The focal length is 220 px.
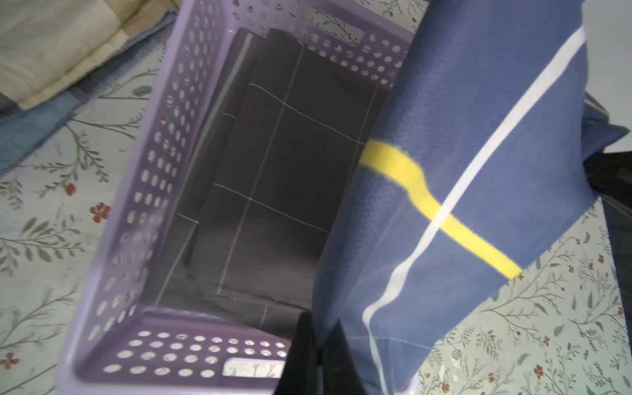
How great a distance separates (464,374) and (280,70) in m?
0.42

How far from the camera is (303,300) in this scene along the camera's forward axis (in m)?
0.21

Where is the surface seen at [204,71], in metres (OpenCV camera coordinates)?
(-0.115, -0.123, 0.231)

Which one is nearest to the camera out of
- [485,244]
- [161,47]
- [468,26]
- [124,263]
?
[468,26]

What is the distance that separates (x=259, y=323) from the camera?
0.21 m

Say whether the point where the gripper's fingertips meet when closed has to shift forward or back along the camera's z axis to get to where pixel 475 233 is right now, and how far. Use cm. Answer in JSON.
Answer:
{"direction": "forward", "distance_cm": 4.2}

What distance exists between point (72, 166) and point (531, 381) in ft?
2.08

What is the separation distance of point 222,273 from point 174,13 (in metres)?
0.27

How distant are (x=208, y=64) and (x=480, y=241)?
0.950 feet

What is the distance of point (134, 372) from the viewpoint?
5.89 inches

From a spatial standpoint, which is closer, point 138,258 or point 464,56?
point 464,56

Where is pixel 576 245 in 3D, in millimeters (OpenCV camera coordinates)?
(472, 82, 396)

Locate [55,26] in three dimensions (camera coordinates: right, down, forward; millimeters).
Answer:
(-226, -139, 193)

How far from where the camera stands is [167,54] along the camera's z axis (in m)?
0.17

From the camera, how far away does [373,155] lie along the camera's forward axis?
75 millimetres

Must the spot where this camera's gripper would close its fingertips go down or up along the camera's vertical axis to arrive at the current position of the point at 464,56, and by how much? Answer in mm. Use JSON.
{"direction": "up", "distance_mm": 95}

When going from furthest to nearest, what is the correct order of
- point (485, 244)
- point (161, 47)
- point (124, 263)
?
point (161, 47) → point (124, 263) → point (485, 244)

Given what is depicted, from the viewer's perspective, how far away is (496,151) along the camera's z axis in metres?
0.12

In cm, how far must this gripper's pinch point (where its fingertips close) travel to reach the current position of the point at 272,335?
15.2

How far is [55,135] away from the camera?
0.681 ft

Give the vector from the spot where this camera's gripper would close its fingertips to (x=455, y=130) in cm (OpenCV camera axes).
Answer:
(5.8, -7.6, -0.4)

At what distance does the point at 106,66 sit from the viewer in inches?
8.75

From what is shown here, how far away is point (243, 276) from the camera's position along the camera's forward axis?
0.621 ft

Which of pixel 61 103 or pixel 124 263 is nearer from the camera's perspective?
pixel 124 263

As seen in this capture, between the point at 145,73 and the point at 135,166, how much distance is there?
144 mm

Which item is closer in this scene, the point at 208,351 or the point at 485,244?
the point at 485,244

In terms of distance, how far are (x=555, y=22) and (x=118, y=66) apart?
13.24 inches
